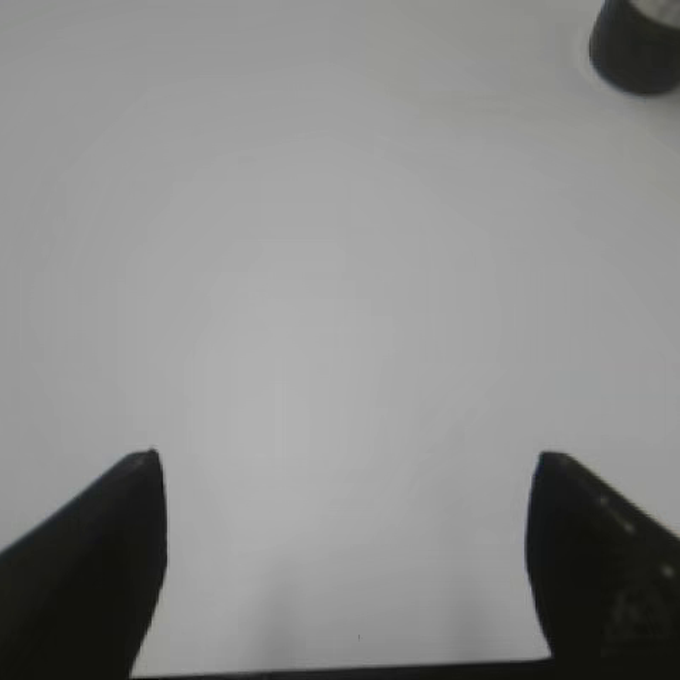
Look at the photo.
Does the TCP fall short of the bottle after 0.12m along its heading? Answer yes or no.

Yes.

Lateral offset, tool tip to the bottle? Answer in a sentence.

With respect to the gripper tips, the lateral displacement of the bottle is 0.17m to the right.

